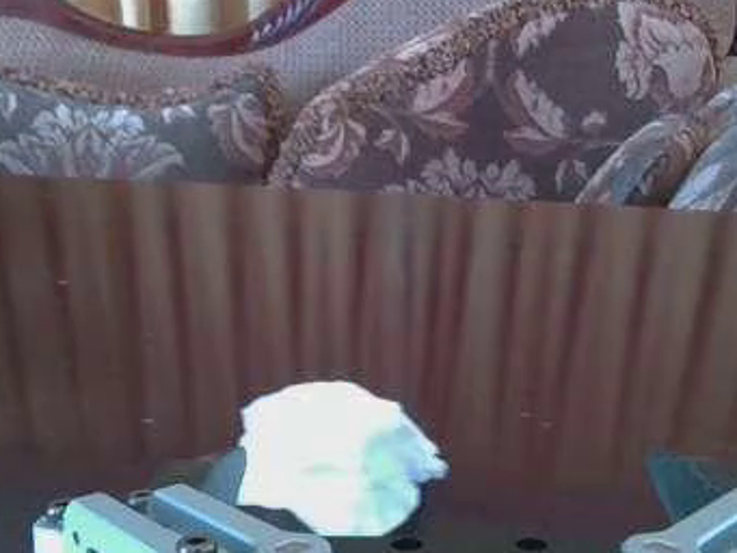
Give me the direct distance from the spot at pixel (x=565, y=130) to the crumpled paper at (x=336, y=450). about 1206 mm
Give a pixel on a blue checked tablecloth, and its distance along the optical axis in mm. I can't spot any blue checked tablecloth.
